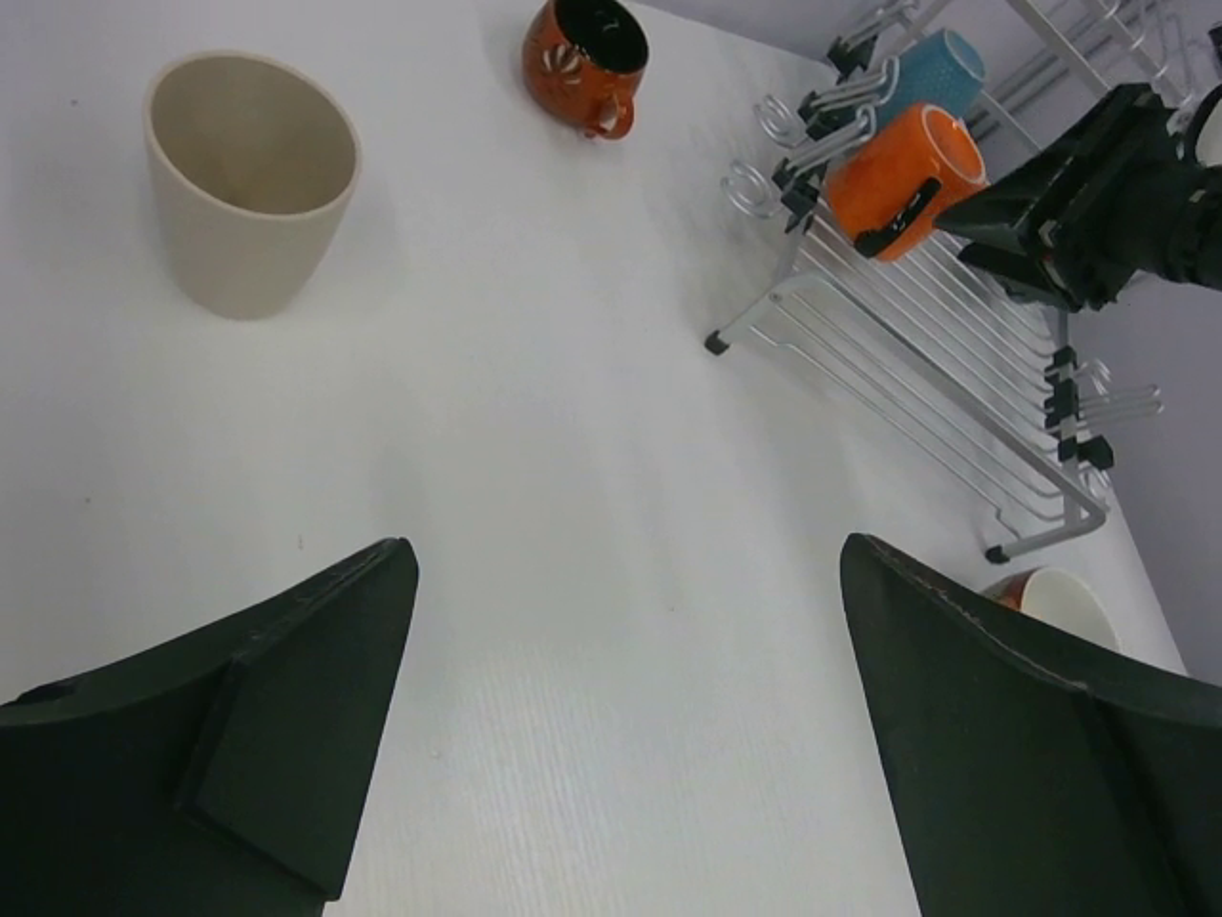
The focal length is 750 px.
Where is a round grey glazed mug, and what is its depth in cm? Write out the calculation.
Location: (252, 148)
Endpoints: (237, 53), (280, 309)
Size in the image = sqrt((280 - 237)^2 + (309 - 53)^2) = 260 px
Actual size: about 11.2 cm
Distance = focal length * actual size / size in the image = 750 * 11.2 / 260 = 32.3 cm
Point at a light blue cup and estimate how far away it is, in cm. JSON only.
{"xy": [940, 67], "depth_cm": 56.2}
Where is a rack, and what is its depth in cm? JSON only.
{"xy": [969, 396], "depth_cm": 51.7}
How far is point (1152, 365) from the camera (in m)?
0.750
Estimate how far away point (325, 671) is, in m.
0.108
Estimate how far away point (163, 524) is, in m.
0.321
